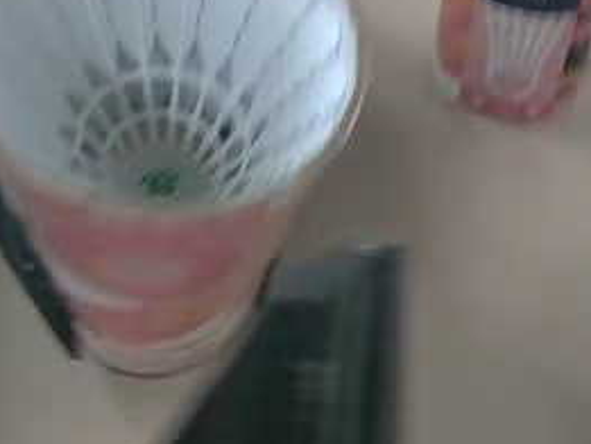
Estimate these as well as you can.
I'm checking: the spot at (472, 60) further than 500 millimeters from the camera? Nope
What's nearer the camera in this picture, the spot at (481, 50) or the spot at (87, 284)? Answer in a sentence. The spot at (87, 284) is closest.
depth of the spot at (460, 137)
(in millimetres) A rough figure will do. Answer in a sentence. Its depth is about 349 millimeters.
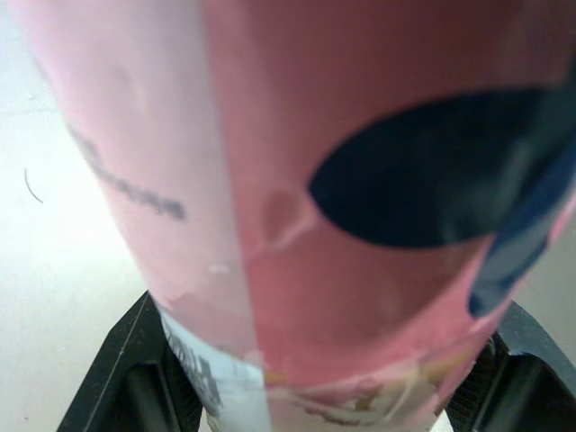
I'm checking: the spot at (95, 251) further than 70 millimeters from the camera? Yep
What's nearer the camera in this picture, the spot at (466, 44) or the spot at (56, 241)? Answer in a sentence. The spot at (466, 44) is closest.
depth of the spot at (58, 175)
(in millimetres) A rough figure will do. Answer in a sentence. Its depth is about 126 millimeters.
